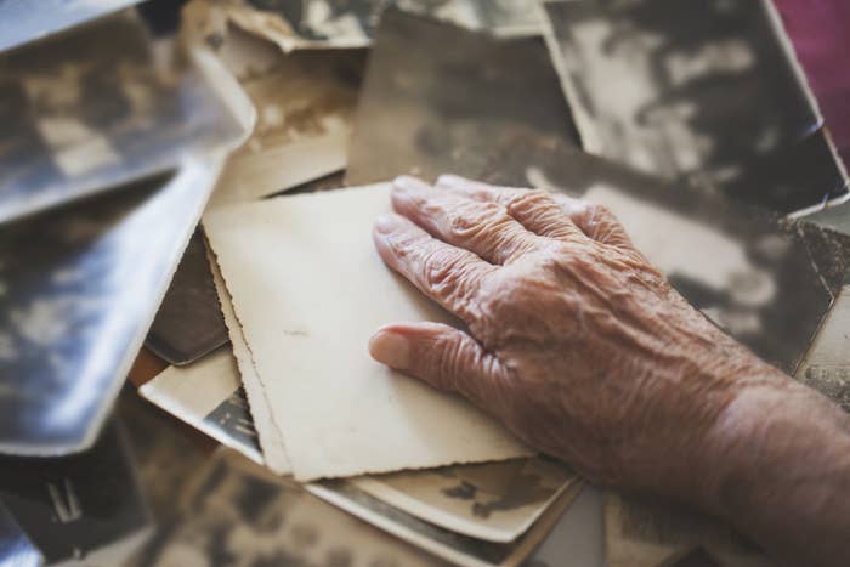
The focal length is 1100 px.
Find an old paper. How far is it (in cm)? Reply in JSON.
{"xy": [328, 338], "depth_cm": 42.6}
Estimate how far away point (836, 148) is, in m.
0.511
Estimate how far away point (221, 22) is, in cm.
53.8
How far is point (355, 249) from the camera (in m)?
0.455
